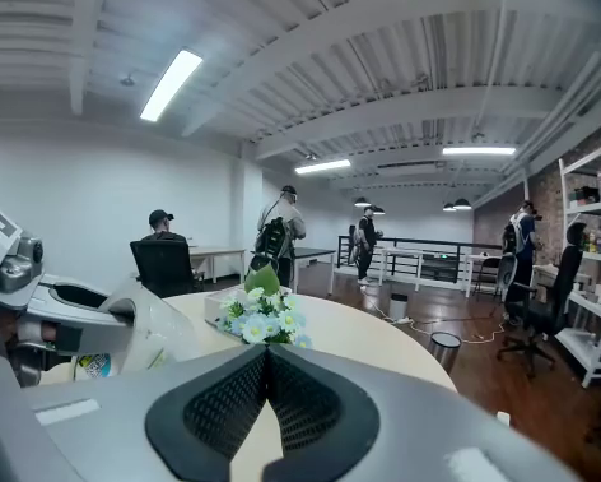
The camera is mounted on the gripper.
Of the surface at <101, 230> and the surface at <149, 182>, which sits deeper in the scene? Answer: the surface at <149, 182>
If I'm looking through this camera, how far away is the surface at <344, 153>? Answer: about 4.55m
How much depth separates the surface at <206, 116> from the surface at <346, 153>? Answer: about 2.35m
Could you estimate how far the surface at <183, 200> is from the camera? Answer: about 2.88m
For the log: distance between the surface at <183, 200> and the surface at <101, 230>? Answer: about 1.41m
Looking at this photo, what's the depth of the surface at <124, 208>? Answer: about 2.06m
